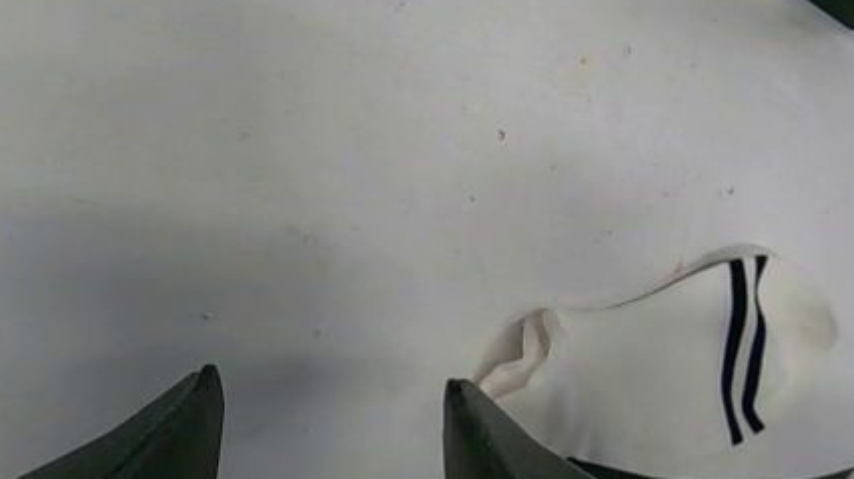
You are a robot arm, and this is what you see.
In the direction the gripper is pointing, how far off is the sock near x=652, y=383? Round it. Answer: Approx. 9 centimeters.
